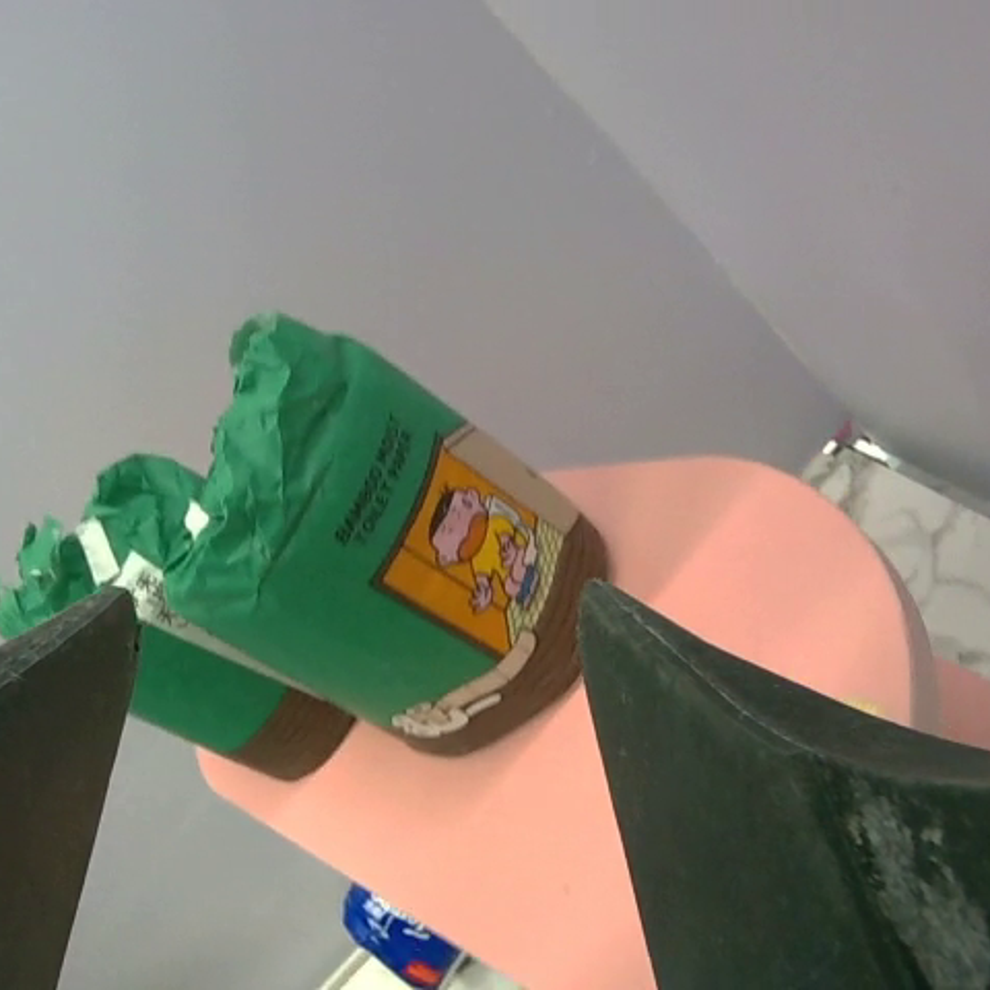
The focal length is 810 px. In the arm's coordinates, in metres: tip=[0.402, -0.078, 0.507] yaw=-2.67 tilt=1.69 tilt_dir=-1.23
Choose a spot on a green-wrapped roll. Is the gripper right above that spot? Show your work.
Green-wrapped roll: at (384, 555)
Going straight down, the gripper lands at: (736, 839)
Error right in the picture ≈ -0.034 m
Error up in the picture ≈ 0.067 m
Picture right, in the arm's axes = (cos(yaw), sin(yaw)) = (cos(-2.67), sin(-2.67)) = (-0.891, -0.454)
Picture up, in the arm's axes = (-sin(yaw), cos(yaw)) = (0.454, -0.891)
Move = error right · picture right + error up · picture up = -0.034 · (-0.891, -0.454) + 0.067 · (0.454, -0.891) = (0.061, -0.044) m
Goal = tip + move = (0.402, -0.078) + (0.061, -0.044) = (0.463, -0.122) m
Length of the move = √(0.061² + (-0.044)²) = 0.075 m
Lined up (within 0.02 m)? 0.075 ≥ 0.02, so no
